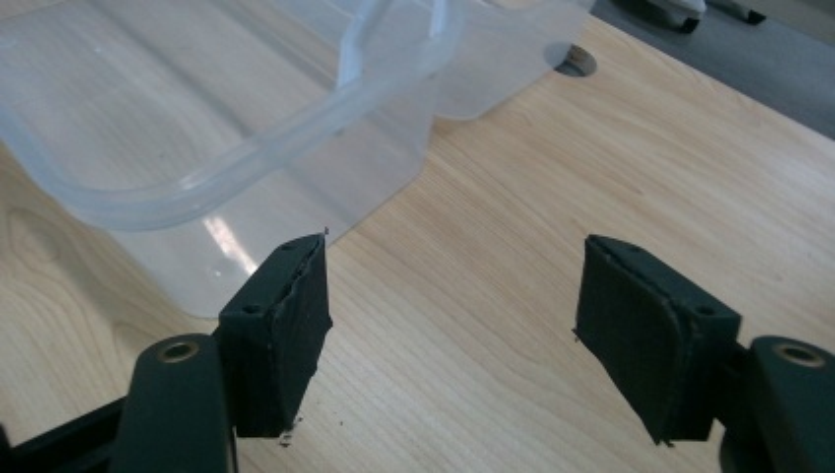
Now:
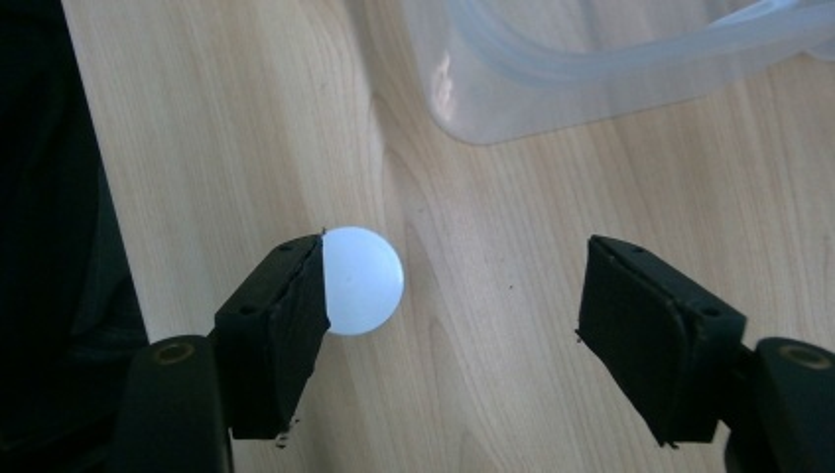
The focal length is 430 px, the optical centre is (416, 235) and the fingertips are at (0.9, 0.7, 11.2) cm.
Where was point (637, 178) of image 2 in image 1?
[402, 260]
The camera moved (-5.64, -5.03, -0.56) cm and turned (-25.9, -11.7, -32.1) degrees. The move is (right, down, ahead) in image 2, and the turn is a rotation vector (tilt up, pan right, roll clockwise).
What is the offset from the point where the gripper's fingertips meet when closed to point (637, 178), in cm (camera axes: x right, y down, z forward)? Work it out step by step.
In image 1: (402, 260)
Lens distortion: small
Corrected for the turn = (402, 260) rotated by (25.9, 11.7, 32.1) degrees = (535, 79)
Parallax in x = 535 - 637 = -102 px
Pixels from centre = 535 - 416 = 119 px
Depth = (focal length · move right - pixels from centre · move ahead) / parallax = (430 · (-5.64) - 119 · (-0.56)) / (-102) = (-2425.2 - (-66.64)) / (-102) = -2358.56 / (-102) = 23.1 cm
Right of the camera = (x - centre x) · depth / focal length = (637 - 416) · 23.1 / 430 = 11.9 cm
Down from the camera = (y - centre y) · depth / focal length = (178 - 235) · 23.1 / 430 = -3.1 cm
Offset = (right, down, depth) - fingertips = (11.9, -3.1, 23.1) - (0.9, 0.7, 11.2) = (11.0, -3.8, 11.9) cm
Between the fingers? no
